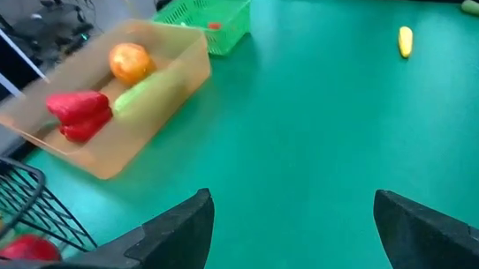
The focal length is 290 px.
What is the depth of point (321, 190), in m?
0.305
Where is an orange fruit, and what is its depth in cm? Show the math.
Location: (132, 64)
Edges: (113, 74), (146, 50)
Apparent size = √((146 − 113)² + (74 − 50)²) = 41 px
True size ≈ 6.2 cm
Distance from the camera = focal length × true size ÷ apparent size = 290 × 6.2 ÷ 41 = 43.9 cm
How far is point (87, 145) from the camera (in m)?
0.309
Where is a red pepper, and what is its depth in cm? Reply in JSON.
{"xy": [73, 106], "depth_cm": 36.9}
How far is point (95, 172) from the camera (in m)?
0.341
